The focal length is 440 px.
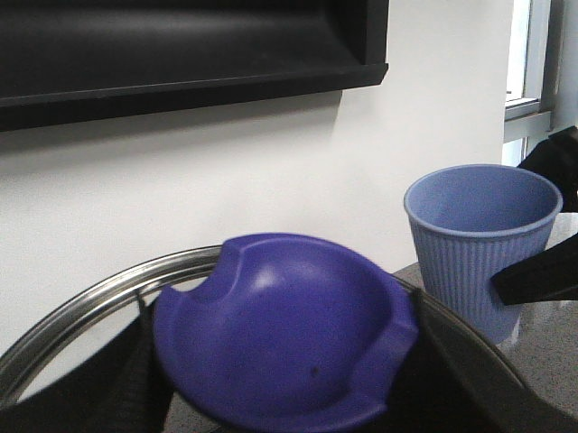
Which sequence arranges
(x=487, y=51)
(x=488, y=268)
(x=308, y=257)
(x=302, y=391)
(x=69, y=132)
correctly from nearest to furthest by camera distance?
1. (x=302, y=391)
2. (x=308, y=257)
3. (x=488, y=268)
4. (x=69, y=132)
5. (x=487, y=51)

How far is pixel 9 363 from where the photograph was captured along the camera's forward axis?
0.145 metres

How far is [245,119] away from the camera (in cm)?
47.9

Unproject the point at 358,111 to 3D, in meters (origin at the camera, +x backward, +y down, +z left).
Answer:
(-0.568, -0.111, -0.087)

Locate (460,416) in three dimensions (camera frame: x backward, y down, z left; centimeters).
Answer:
(-8.8, 4.3, -3.3)

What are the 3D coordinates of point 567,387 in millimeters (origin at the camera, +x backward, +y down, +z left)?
(-449, 190, -279)

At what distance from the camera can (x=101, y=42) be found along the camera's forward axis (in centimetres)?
34.7

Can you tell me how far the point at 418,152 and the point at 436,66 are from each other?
12.3cm

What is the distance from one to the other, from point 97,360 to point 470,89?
2.335 feet

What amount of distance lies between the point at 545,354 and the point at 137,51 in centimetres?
51.9

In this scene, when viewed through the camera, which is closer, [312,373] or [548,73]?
[312,373]

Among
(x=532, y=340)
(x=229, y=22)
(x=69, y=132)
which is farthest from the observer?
(x=532, y=340)

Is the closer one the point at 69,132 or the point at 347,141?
the point at 69,132

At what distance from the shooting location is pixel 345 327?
10.9cm

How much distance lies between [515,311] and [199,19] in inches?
13.46

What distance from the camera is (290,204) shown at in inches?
21.28

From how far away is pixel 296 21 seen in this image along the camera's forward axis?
456 mm

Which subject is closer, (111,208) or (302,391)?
(302,391)

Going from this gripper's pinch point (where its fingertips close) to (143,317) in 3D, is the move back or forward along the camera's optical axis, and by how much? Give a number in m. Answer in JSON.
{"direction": "back", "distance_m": 0.018}

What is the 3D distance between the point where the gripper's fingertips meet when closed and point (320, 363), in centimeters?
1.7

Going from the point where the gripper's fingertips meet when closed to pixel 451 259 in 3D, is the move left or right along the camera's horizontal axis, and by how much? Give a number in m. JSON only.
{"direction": "right", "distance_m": 0.097}

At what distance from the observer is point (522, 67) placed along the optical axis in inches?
55.77

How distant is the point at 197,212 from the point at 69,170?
0.129 m

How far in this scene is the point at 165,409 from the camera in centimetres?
10.5

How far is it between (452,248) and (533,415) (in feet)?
0.665

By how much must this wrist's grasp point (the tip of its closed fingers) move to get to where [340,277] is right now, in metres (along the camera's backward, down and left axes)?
(-0.002, -0.012, -0.014)

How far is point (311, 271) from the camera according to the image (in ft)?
0.393
